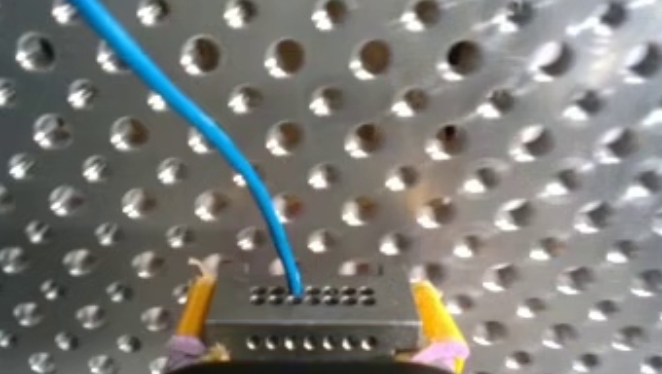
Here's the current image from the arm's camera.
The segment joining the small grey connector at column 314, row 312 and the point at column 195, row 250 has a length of 6 cm.
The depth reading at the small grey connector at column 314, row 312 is 11 cm.
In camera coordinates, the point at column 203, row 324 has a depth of 11 cm.
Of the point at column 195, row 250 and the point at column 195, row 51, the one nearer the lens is the point at column 195, row 51.
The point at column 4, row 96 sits 15 cm from the camera.
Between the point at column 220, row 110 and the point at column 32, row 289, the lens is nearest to the point at column 220, row 110.
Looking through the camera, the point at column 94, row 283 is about 17 cm away.
